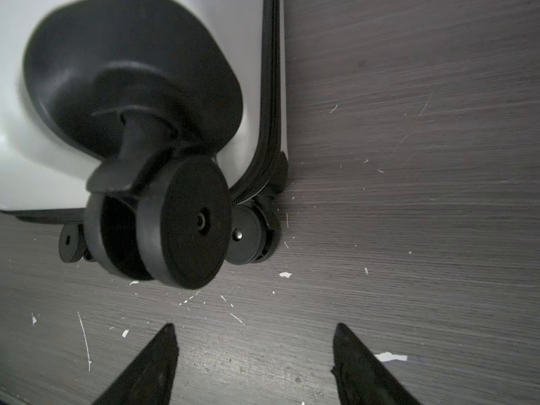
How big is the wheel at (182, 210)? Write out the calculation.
True span ~ 4.7 cm
Edges: (181, 162), (186, 288)
Apparent span = sqrt((186 - 181)**2 + (288 - 162)**2) = 126 px
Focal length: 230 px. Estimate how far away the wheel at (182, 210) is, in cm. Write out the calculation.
Distance from the camera = focal length * true span / apparent span = 230 * 4.7 / 126 = 8.6 cm
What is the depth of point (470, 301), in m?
0.19
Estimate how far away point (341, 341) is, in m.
0.09
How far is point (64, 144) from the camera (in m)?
0.11
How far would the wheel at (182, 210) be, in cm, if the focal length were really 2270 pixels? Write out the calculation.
Distance from the camera = focal length * true span / apparent span = 2270 * 4.7 / 126 = 84.7 cm
